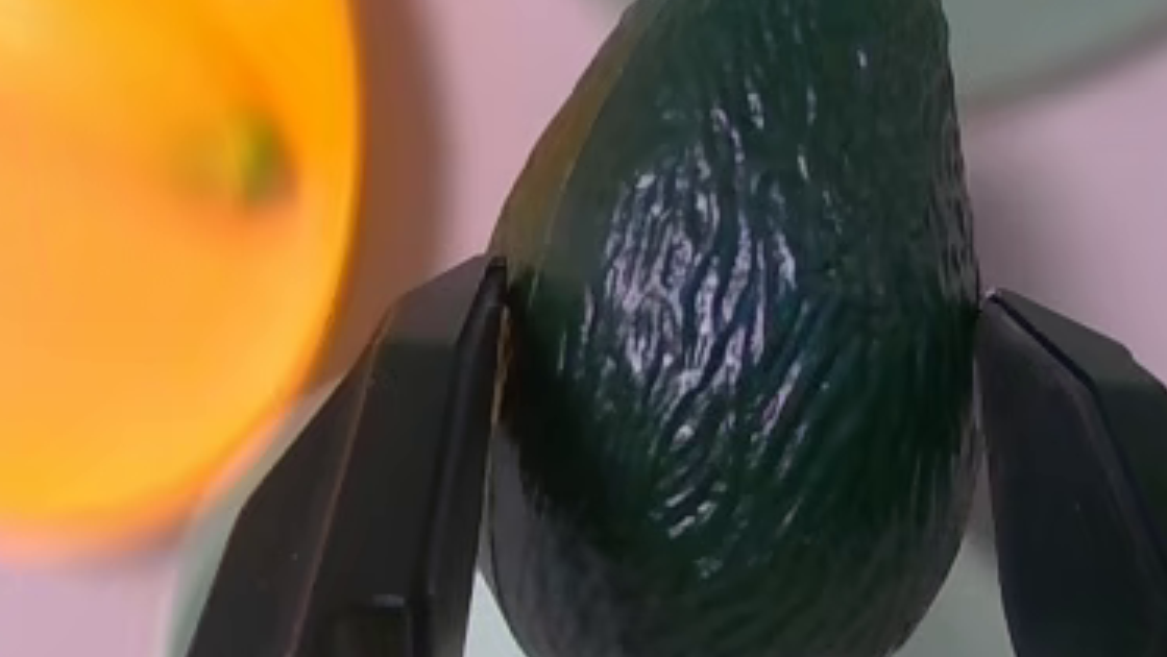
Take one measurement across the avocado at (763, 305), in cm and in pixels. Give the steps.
Real size ≈ 4.7 cm
Edges: (511, 305), (977, 305)
Size in the image = 977 - 511 = 466 px
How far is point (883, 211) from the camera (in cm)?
11.7
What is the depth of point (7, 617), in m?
0.307
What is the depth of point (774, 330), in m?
0.111
